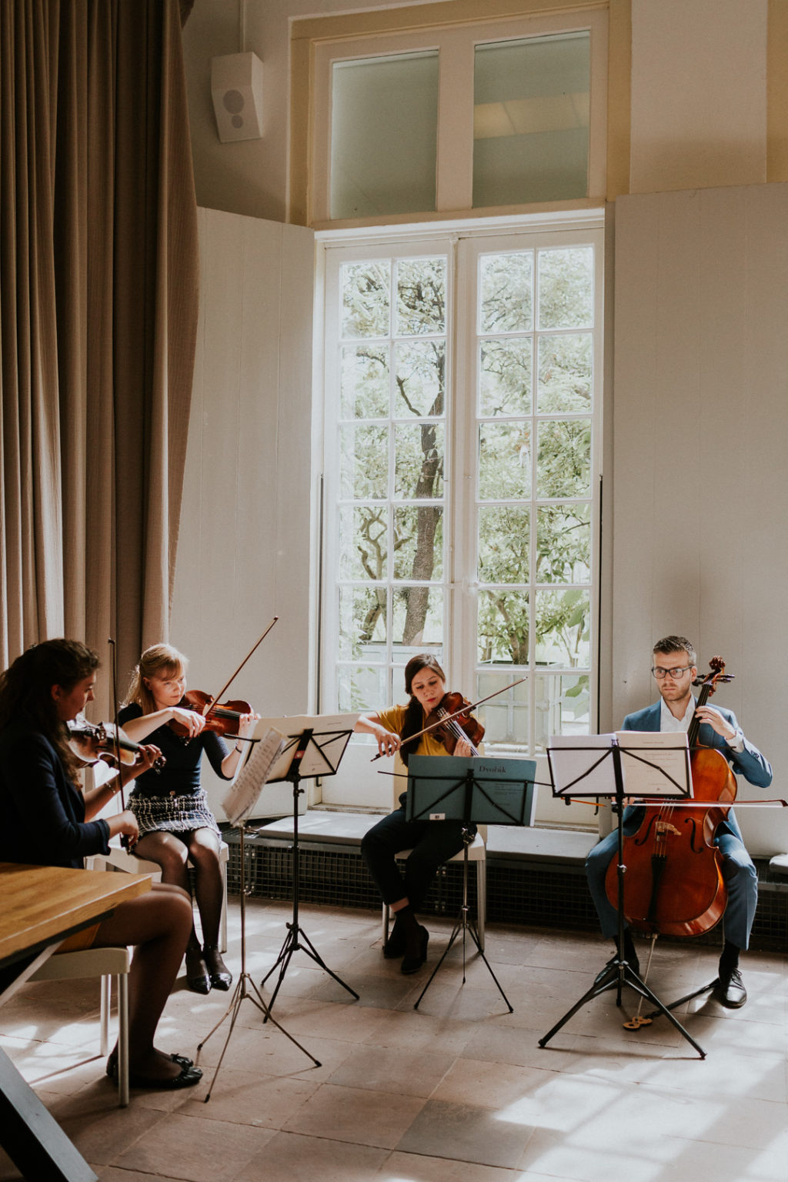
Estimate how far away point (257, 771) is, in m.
2.75
